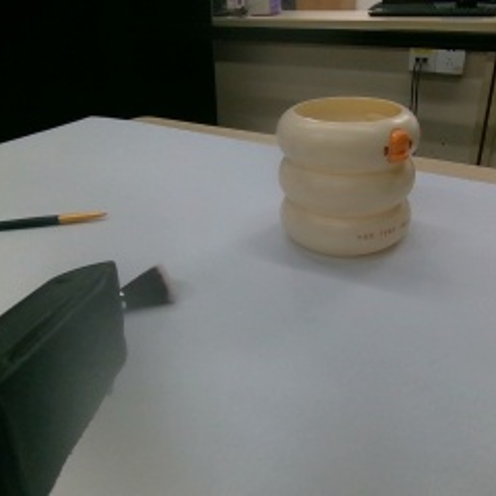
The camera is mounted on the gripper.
[request] Exceeds 4 centimetres in width: the cream ringed holder cup? Answer in JSON.
[reply] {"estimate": true}
[request] The black makeup brush — depth? Give it in centimeters. Answer in JSON.
[reply] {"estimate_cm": 28.6}
